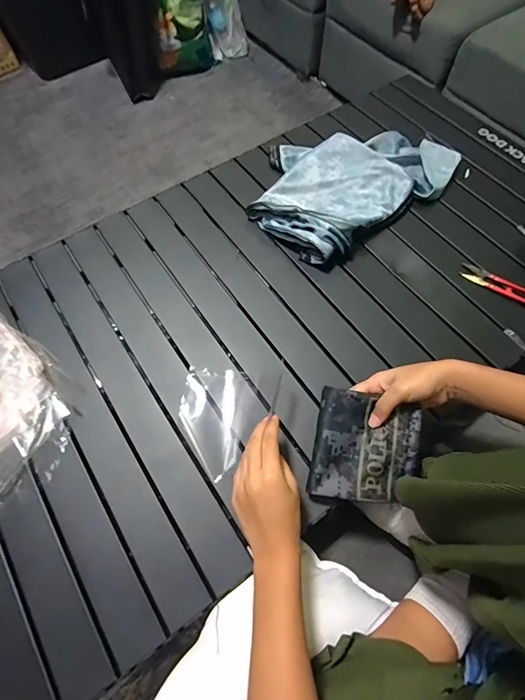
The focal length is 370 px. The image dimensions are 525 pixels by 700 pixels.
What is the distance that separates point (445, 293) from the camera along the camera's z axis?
0.577 m

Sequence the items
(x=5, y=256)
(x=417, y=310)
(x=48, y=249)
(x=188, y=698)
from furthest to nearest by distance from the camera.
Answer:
(x=5, y=256) → (x=48, y=249) → (x=417, y=310) → (x=188, y=698)

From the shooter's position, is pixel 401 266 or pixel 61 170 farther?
pixel 61 170

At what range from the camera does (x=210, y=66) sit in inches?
62.44

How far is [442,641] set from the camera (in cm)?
39.5

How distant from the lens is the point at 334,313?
56.5 centimetres

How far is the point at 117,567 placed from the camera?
1.392 ft

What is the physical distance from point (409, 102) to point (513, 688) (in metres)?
0.969

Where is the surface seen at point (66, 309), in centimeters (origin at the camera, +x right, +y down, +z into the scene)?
(-30.3, -6.3, 57.6)

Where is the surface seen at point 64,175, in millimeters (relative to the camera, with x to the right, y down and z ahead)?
(-700, -619, 1317)

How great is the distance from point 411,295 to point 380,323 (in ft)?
0.248

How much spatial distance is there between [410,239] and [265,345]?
313 mm

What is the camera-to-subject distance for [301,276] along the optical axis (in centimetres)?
59.6

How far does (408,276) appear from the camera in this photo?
595 mm

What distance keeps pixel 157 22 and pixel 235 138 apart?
50.7cm

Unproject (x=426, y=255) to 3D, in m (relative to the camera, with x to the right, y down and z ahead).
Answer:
(0.269, -0.155, 0.609)

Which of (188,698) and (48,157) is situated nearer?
(188,698)

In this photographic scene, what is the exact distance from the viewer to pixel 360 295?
0.581m

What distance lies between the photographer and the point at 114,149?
1392 millimetres

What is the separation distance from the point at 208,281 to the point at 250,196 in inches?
7.77

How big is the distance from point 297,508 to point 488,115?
1.218 metres

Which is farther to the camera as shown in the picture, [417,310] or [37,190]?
[37,190]

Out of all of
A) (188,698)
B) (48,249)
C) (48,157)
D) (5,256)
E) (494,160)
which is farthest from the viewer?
(48,157)
